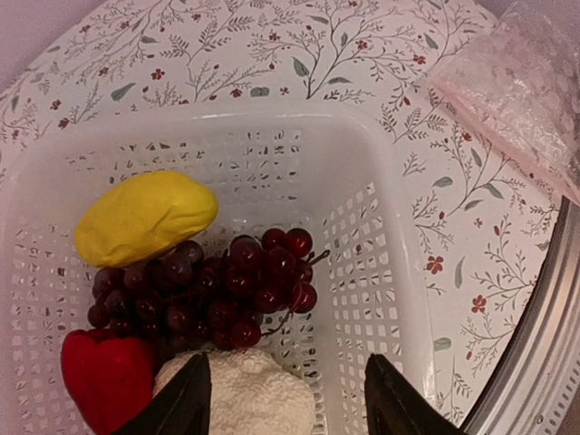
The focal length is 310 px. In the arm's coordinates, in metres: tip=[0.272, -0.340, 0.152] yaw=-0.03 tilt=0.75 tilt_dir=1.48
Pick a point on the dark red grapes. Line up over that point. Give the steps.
Dark red grapes: at (218, 290)
Going straight down, the gripper lands at: (278, 334)
Offset right in the image ≈ -0.039 m
Offset up in the image ≈ 0.032 m
Image right, in the arm's axes = (cos(yaw), sin(yaw)) = (cos(-0.03), sin(-0.03)) = (1.000, -0.030)
Image up, in the arm's axes = (-sin(yaw), cos(yaw)) = (0.030, 1.000)
Move = offset right * image right + offset up * image up = -0.039 * (1.000, -0.030) + 0.032 * (0.030, 1.000) = (-0.038, 0.033) m
Target = tip + move = (0.272, -0.340) + (-0.038, 0.033) = (0.234, -0.307) m
Length of the move = sqrt((-0.038)^2 + 0.033^2) = 0.050 m
Lined up before moving (within 0.02 m)? 0.050 >= 0.02, so no
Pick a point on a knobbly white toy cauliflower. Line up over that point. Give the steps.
Knobbly white toy cauliflower: at (249, 392)
Going straight down, the gripper lands at: (278, 334)
Offset right in the image ≈ -0.019 m
Offset up in the image ≈ -0.031 m
Image right, in the arm's axes = (cos(yaw), sin(yaw)) = (cos(-0.03), sin(-0.03)) = (1.000, -0.030)
Image up, in the arm's axes = (-sin(yaw), cos(yaw)) = (0.030, 1.000)
Move = offset right * image right + offset up * image up = -0.019 * (1.000, -0.030) + (-0.031) * (0.030, 1.000) = (-0.020, -0.030) m
Target = tip + move = (0.272, -0.340) + (-0.020, -0.030) = (0.252, -0.370) m
Length of the move = sqrt((-0.020)^2 + (-0.030)^2) = 0.036 m
Lined up before moving (within 0.02 m)? 0.036 >= 0.02, so no
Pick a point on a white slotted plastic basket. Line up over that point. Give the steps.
White slotted plastic basket: at (273, 159)
Going straight down, the gripper lands at: (278, 334)
Offset right in the image ≈ -0.006 m
Offset up in the image ≈ 0.116 m
Image right, in the arm's axes = (cos(yaw), sin(yaw)) = (cos(-0.03), sin(-0.03)) = (1.000, -0.030)
Image up, in the arm's axes = (-sin(yaw), cos(yaw)) = (0.030, 1.000)
Move = offset right * image right + offset up * image up = -0.006 * (1.000, -0.030) + 0.116 * (0.030, 1.000) = (-0.003, 0.116) m
Target = tip + move = (0.272, -0.340) + (-0.003, 0.116) = (0.269, -0.224) m
Length of the move = sqrt((-0.003)^2 + 0.116^2) = 0.116 m
Lined up before moving (within 0.02 m)? 0.116 >= 0.02, so no
